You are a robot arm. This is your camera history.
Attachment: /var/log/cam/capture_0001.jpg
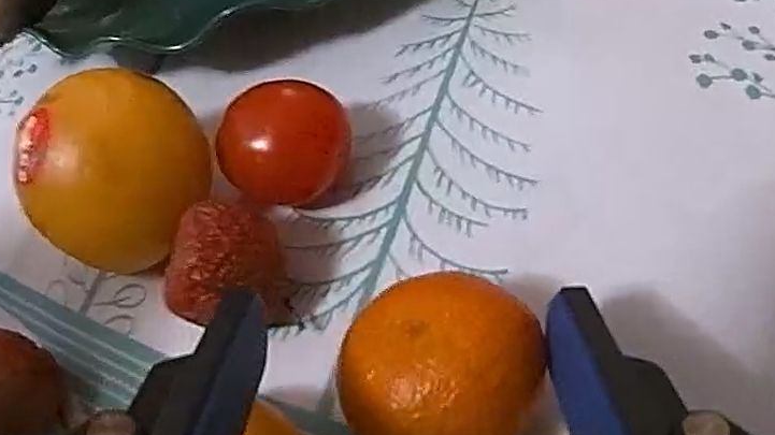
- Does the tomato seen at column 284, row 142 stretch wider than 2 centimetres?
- Yes
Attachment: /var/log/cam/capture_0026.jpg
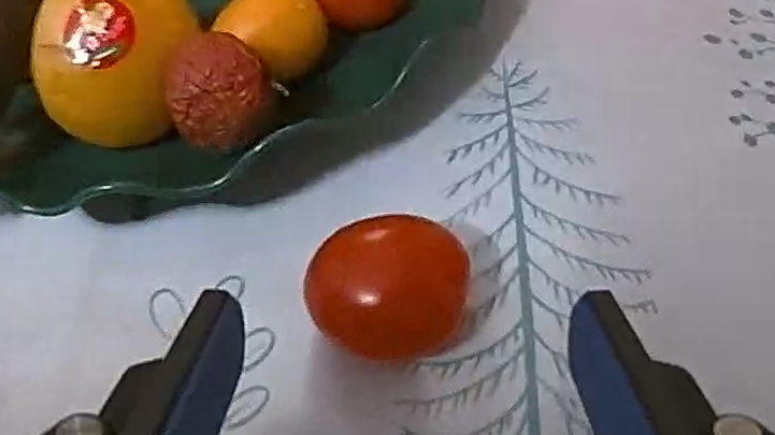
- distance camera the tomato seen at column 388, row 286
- 13.4 centimetres
